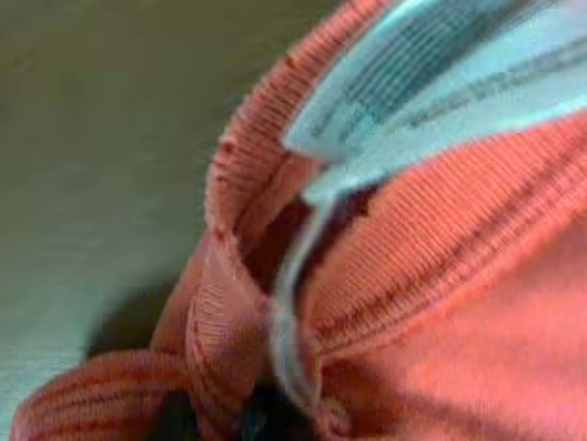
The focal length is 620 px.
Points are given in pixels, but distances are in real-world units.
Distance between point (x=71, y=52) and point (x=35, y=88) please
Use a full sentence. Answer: The segment joining point (x=71, y=52) and point (x=35, y=88) has a length of 0.9 centimeters.
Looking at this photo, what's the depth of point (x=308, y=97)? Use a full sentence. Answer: Measured from the camera, point (x=308, y=97) is 9.8 centimeters away.
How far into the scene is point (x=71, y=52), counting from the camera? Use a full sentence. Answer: The depth of point (x=71, y=52) is 9.9 centimeters.
